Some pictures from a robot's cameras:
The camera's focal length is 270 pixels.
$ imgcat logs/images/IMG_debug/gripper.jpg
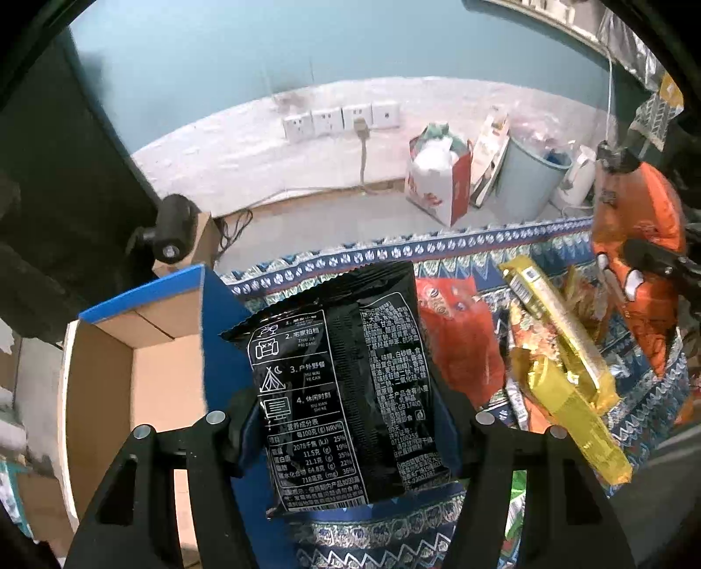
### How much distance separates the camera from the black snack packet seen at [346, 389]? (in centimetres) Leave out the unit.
9.1

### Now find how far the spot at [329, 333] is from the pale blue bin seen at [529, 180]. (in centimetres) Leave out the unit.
87.1

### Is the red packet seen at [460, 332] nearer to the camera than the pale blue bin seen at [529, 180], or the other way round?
red packet

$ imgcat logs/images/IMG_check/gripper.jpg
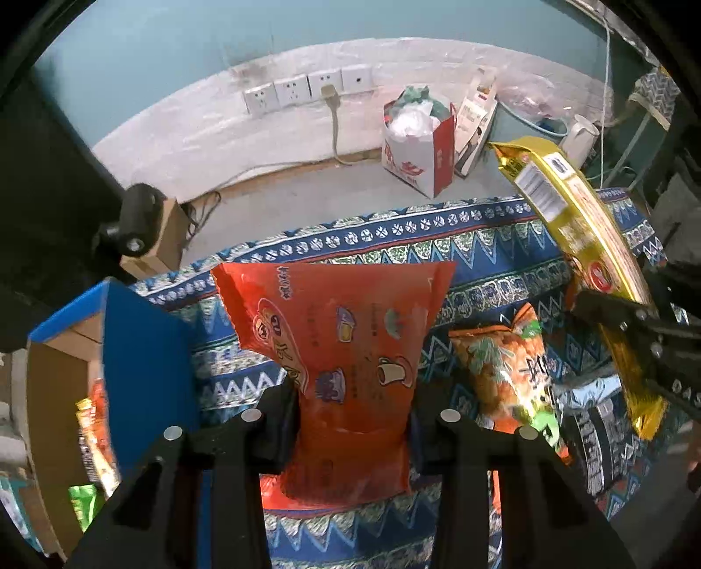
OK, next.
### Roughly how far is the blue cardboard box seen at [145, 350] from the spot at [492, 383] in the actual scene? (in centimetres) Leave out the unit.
25.1

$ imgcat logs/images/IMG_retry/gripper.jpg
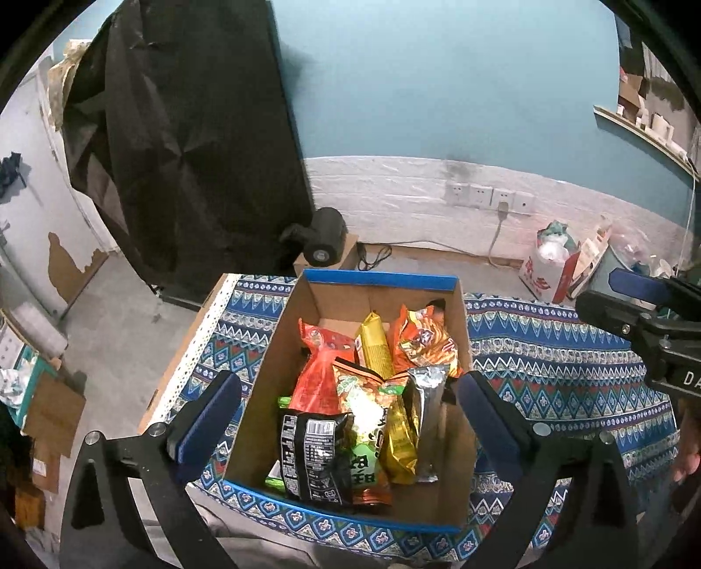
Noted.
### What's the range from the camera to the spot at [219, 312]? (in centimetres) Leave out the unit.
48.9

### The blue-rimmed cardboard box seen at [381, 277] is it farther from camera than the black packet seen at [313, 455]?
yep

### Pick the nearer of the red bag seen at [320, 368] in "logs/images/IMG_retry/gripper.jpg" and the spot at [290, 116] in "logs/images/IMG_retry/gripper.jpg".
red bag seen at [320, 368] in "logs/images/IMG_retry/gripper.jpg"

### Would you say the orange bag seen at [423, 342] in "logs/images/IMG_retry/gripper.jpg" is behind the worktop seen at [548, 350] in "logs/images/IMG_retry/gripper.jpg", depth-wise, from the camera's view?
nope

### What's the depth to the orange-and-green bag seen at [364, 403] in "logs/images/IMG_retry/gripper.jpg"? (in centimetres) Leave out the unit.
24.3

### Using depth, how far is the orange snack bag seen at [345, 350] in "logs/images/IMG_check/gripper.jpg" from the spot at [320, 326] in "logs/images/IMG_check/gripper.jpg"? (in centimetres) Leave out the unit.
1.1

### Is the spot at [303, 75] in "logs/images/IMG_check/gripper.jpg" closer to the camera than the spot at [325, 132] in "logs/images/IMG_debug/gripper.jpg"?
yep

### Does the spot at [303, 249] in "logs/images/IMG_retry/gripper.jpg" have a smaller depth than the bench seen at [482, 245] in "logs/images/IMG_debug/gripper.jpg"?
nope

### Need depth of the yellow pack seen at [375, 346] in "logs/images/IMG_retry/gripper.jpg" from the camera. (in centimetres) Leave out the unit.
32.9

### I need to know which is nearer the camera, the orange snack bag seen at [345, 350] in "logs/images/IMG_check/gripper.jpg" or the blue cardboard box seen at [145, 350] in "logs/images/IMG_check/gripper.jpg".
orange snack bag

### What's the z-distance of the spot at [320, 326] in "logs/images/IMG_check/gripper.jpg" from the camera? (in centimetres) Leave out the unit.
8.3

